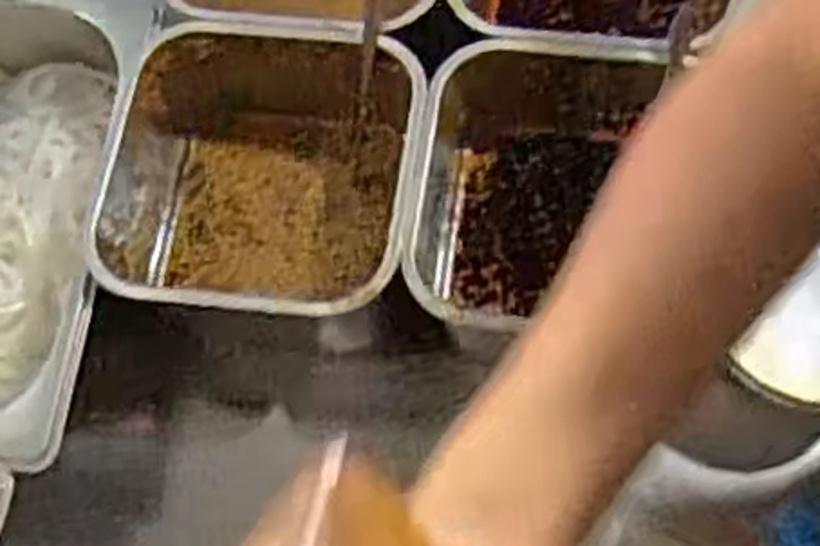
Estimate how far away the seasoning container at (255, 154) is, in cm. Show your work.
Opposite edges: (100, 177), (411, 177)
True size ~ 16.7 cm
Size in the image = 411 - 100 = 311 px
Focal length ~ 1180 px
Distance = focal length * true size / size in the image = 1180 * 16.7 / 311 = 63.4 cm
